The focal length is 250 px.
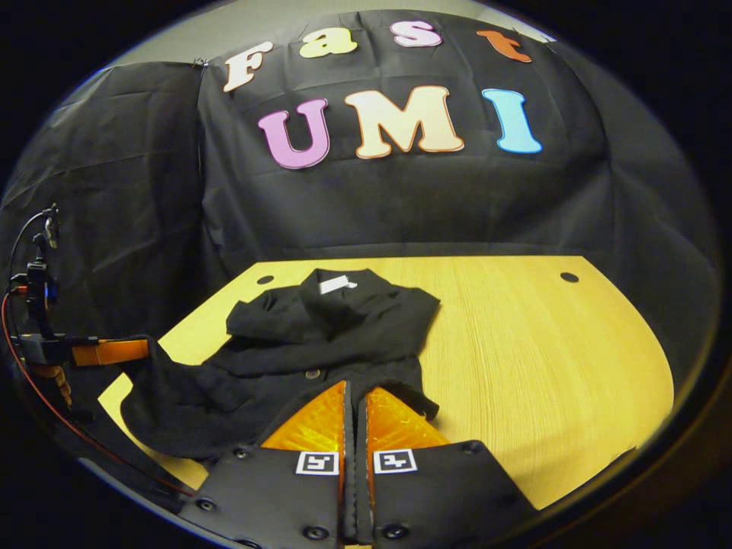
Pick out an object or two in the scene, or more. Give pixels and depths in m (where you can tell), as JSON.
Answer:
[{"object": "garment", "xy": [322, 335], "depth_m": 0.365}, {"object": "red cable", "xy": [56, 412]}]

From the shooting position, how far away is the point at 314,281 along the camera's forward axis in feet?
1.888

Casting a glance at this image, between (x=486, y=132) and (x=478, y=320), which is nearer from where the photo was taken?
(x=478, y=320)

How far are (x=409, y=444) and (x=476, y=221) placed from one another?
85.1cm

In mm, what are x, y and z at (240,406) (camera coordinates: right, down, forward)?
(-157, 185, 245)

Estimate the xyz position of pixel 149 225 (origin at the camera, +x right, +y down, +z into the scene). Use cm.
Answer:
(-76.8, -23.1, 63.5)

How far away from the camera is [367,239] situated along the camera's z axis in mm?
900

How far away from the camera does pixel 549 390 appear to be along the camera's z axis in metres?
0.222

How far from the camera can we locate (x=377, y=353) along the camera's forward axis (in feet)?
1.058

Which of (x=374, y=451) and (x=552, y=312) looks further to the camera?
(x=552, y=312)

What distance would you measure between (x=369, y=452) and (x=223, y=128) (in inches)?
46.88

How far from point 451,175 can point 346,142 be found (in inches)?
14.55

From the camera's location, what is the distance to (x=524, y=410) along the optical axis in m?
0.208

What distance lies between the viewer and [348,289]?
51.5 centimetres

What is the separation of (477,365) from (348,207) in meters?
0.725

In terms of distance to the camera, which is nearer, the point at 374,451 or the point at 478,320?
the point at 374,451

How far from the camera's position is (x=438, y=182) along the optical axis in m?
0.760

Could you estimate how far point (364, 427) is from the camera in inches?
3.46
